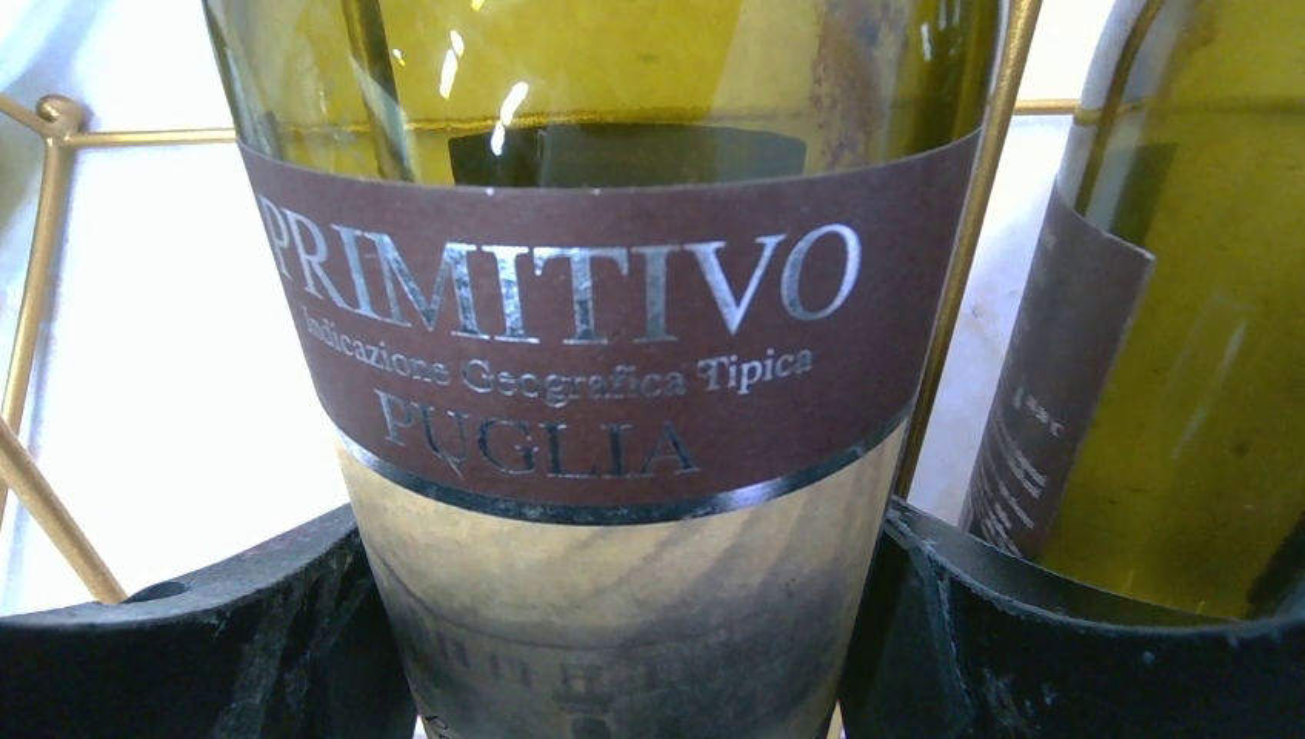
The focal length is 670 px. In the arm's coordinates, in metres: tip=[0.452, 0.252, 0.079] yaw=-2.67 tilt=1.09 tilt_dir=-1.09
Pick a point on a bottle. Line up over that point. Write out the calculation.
Bottle: pixel (610, 200)
Where the gripper would land: (635, 465)
Offset right in the picture ≈ 0.001 m
Offset up in the picture ≈ 0.009 m
Picture right, in the arm's axes = (cos(yaw), sin(yaw)) = (cos(-2.67), sin(-2.67)) = (-0.891, -0.454)
Picture up, in the arm's axes = (-sin(yaw), cos(yaw)) = (0.454, -0.891)
Move = offset right × picture right + offset up × picture up = 0.001 × (-0.891, -0.454) + 0.009 × (0.454, -0.891) = (0.003, -0.008) m
New position = tip + move = (0.452, 0.252) + (0.003, -0.008) = (0.455, 0.244) m
Length of the move = √(0.003² + (-0.008)²) = 0.009 m
Lined up before moving (within 0.02 m)? 0.009 < 0.02, so yes
